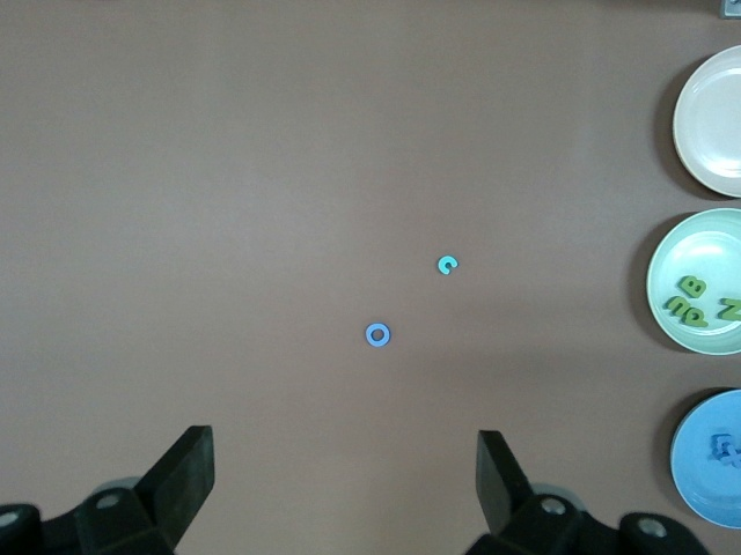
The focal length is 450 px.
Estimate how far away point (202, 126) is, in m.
0.617
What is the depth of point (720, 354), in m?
0.626
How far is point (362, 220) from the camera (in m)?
0.623
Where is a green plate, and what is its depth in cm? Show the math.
Position in the image: (698, 254)
Edges: (693, 215), (693, 349)
Size in pixels = 349 − 215 = 134 px
True size ≈ 18.2 cm
Distance from the camera = focal length × true size ÷ size in pixels = 450 × 18.2 ÷ 134 = 61.1 cm
